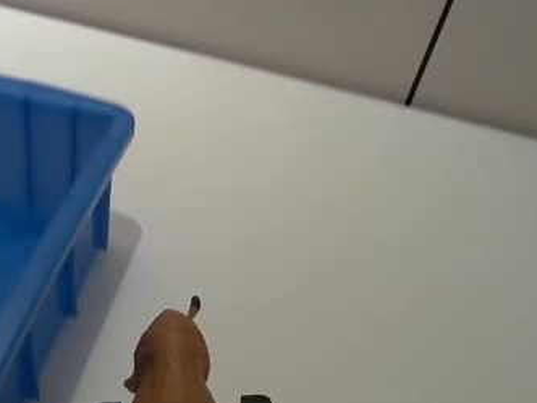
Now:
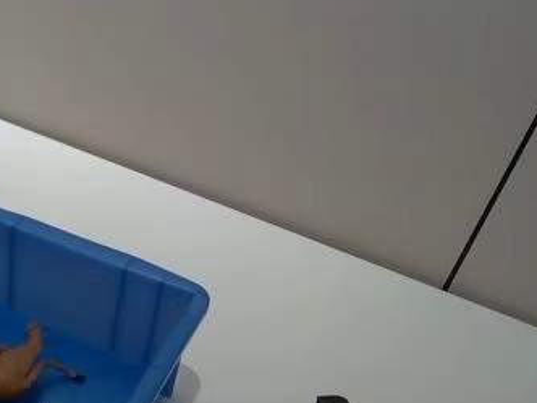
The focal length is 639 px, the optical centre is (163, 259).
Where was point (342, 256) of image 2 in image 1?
[290, 83]
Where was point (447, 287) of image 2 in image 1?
[409, 100]
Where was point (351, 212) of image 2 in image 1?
[296, 30]
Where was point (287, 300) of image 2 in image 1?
[232, 134]
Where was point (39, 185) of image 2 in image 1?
out of view
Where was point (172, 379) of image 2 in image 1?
[101, 226]
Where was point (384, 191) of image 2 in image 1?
out of view
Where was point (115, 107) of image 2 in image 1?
out of view
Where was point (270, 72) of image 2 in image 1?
out of view
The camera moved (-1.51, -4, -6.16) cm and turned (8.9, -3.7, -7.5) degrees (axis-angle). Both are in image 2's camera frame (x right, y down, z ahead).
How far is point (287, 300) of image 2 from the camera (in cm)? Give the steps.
Match in image 1: (232, 134)
Lens distortion: small
Corrected for the turn = (232, 134) rotated by (-8.9, 3.7, 7.5) degrees = (282, 246)
Shift in y = 246 - 300 = -54 px
Pixels from centre = 246 - 259 = -13 px
Depth = (focal length * move down - pixels from centre * move ahead) / shift = (639 * (-4) - (-13) * (-6.16)) / (-54) = (-2556 - 80.08) / (-54) = -2636.08 / (-54) = 48.8 cm
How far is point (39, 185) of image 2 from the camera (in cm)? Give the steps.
Match in image 1: out of view, so can't triangulate
Estimated depth ≈ 55.5 cm
